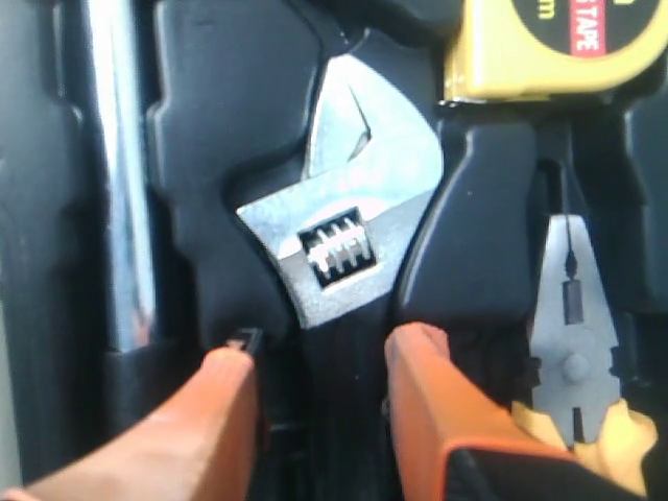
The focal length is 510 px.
What's the approach distance from the fingertips to the yellow tape measure seen at <553, 42>? Roughly is fine. Answer: 2 centimeters
Lining up with the yellow tape measure seen at <553, 42> — what's the left/right and up/down move for the gripper? Roughly is fine. Answer: right: 5 centimeters, up: 7 centimeters
What lateral correction lines the TCP up with the shiny metal bar seen at <115, 179>? Roughly is fine. Answer: left: 4 centimeters
fingers to the black tool case seen at <209, 125> how far
Roughly is fine. Answer: 6 centimeters
What left/right and up/down correction puts the adjustable wrench seen at <343, 240> dead ahead of the jaws? Roughly is fine. Answer: right: 0 centimeters, up: 3 centimeters
To line the tool tip up with the shiny metal bar seen at <115, 179>, do you move up or down in the image? Answer: up
